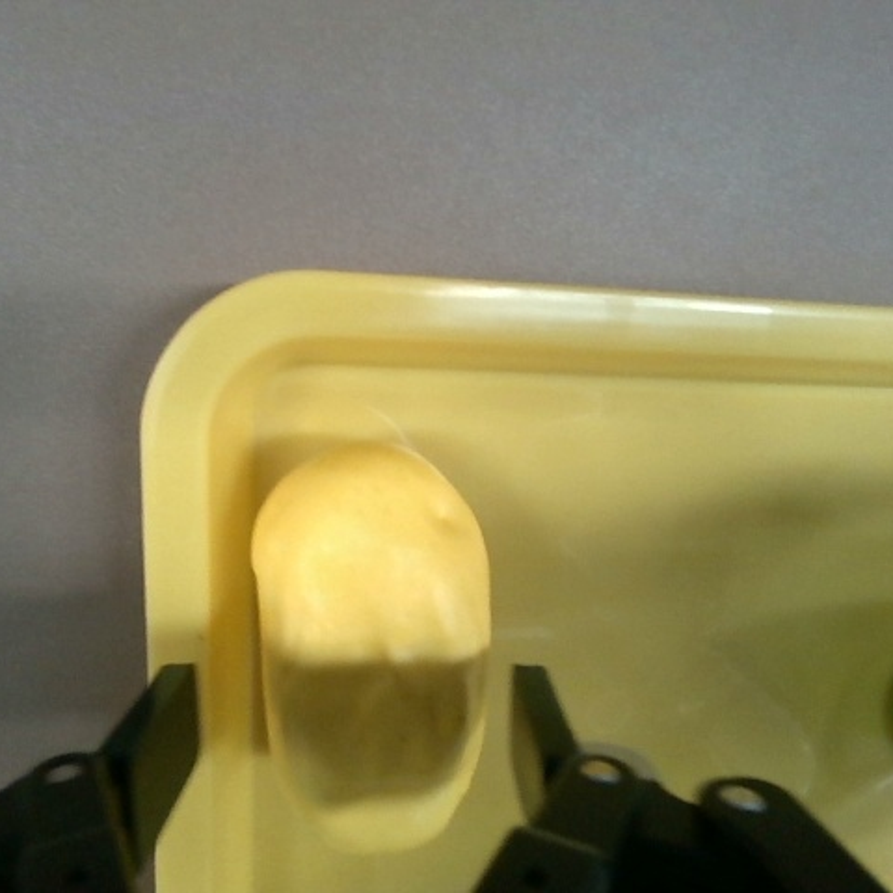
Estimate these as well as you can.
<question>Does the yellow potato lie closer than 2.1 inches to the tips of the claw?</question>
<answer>yes</answer>
